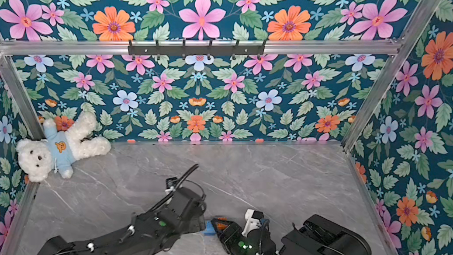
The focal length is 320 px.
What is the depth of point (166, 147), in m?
1.22
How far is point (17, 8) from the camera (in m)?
0.87
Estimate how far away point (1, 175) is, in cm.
102.5
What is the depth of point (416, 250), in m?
0.93
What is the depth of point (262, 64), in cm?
101.7
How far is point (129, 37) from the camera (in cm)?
93.9
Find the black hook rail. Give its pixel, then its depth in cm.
(209, 50), 93.1 cm
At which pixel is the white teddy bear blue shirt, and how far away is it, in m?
(56, 151), 1.099 m
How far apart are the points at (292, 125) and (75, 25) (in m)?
0.81
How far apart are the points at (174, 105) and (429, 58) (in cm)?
74.4
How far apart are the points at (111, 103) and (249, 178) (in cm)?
55.1
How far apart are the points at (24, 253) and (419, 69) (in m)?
1.26
